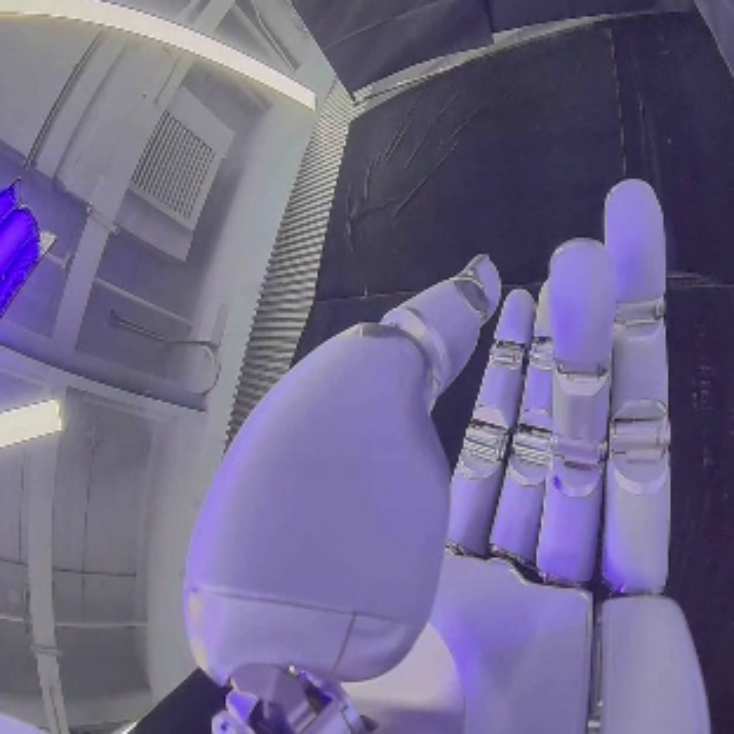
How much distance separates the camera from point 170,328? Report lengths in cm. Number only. 164.6
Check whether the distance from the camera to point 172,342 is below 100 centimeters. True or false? False
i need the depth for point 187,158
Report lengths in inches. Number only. 60.9
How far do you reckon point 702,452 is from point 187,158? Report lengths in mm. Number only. 2303
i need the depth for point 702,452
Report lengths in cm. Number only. 36.6
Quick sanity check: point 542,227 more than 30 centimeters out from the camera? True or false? True
